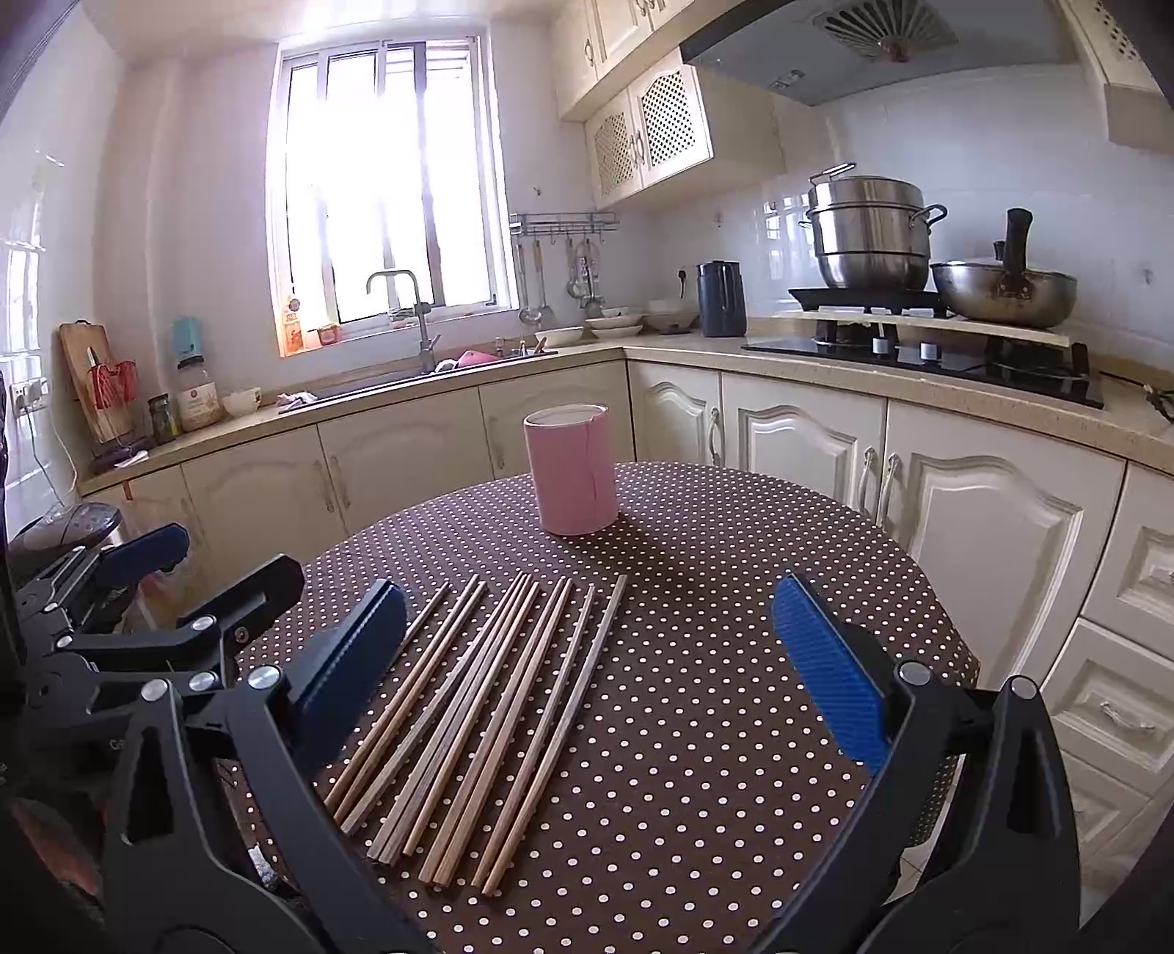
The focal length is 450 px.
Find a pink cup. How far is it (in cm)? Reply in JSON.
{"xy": [572, 465], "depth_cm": 41.9}
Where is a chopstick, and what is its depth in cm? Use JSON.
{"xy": [617, 594], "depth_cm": 32.9}
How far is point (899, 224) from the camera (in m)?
0.660
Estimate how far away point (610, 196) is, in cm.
161.6
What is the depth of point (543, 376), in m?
1.212
